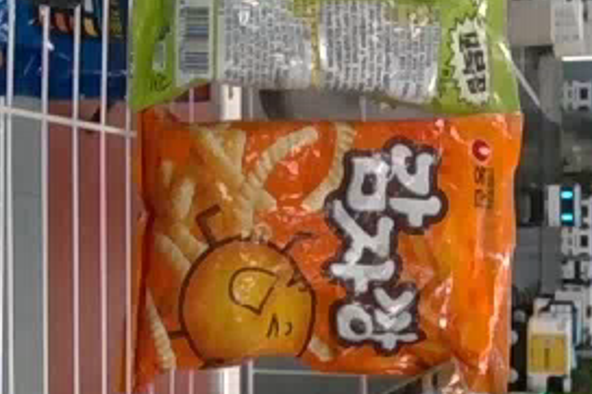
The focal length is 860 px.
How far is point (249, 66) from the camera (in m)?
0.46
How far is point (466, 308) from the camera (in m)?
0.49
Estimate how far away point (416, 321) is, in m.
0.49
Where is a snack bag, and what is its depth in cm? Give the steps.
Pixel: (344, 249)
Opposite edges: (138, 248), (510, 255)
Size in the image = √((510 - 138)² + (255 - 248)²) = 372 px
Actual size ≈ 21.1 cm
Depth = focal length × actual size / size in the image = 860 × 21.1 / 372 = 48.8 cm
